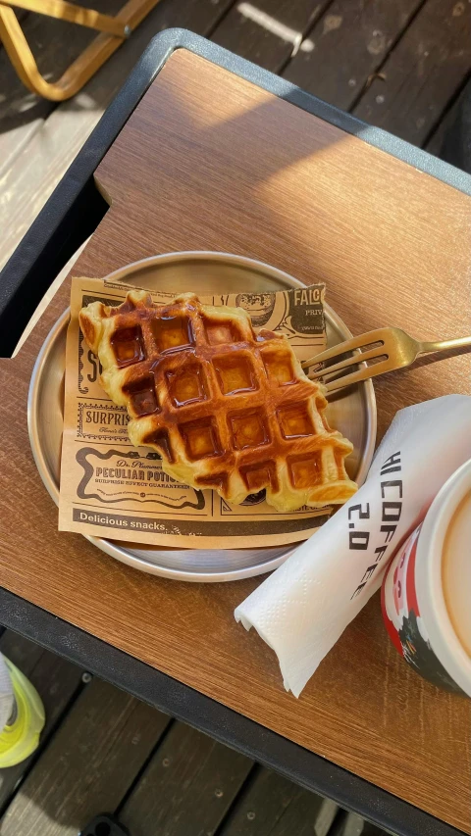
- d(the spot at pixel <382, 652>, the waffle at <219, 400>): 13 cm
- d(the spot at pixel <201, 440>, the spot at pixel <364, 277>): 11 cm
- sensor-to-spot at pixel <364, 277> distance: 46 cm
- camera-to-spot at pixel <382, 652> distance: 41 cm
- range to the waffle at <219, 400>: 43 cm
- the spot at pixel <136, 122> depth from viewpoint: 46 cm
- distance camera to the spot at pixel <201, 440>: 43 cm
